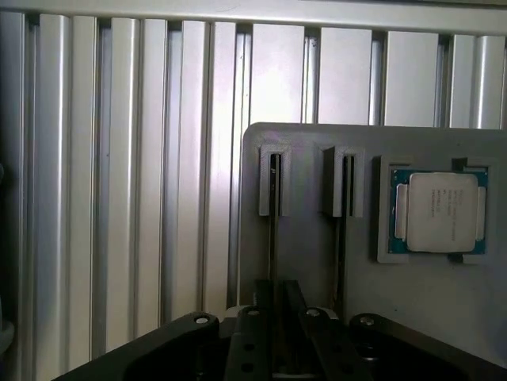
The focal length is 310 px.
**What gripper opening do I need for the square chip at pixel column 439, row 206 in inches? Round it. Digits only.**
2

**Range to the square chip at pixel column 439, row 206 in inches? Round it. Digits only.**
6

